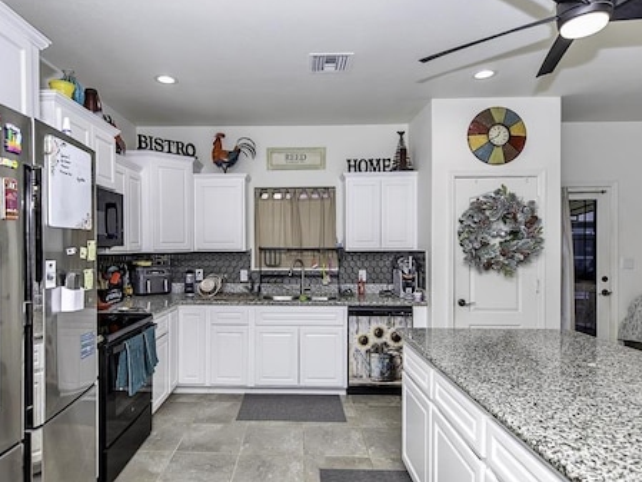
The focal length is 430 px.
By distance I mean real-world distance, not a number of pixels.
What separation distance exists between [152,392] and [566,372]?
280cm

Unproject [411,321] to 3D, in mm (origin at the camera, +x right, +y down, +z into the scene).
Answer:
(840, 763, 4119)

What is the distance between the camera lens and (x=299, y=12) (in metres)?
2.41

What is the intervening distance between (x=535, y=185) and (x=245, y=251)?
9.45 feet

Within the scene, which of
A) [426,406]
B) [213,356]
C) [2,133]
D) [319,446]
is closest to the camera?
[2,133]

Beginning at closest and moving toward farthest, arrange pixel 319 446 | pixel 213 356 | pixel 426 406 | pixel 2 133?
1. pixel 2 133
2. pixel 426 406
3. pixel 319 446
4. pixel 213 356

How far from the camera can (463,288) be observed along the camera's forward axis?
403 centimetres

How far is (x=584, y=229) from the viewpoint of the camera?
194 inches

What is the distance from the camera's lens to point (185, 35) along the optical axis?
2.62 meters

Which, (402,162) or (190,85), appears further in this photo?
(402,162)

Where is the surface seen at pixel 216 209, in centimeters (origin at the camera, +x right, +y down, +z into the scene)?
(-111, -33, 444)

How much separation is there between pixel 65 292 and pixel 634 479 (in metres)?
1.74

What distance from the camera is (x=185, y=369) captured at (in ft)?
13.1

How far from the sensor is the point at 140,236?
3.88 metres

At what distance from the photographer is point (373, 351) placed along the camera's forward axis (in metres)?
4.09

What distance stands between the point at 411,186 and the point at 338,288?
4.32 feet

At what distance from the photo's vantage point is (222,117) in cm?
439

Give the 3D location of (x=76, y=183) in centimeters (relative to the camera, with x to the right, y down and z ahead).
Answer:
(-97, -23, 162)

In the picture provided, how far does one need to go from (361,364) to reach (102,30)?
11.1 ft

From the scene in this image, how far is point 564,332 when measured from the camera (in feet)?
8.72

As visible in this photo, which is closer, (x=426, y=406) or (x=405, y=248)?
(x=426, y=406)

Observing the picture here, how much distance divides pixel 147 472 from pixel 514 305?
10.9 ft

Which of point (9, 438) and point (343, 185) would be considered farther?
point (343, 185)
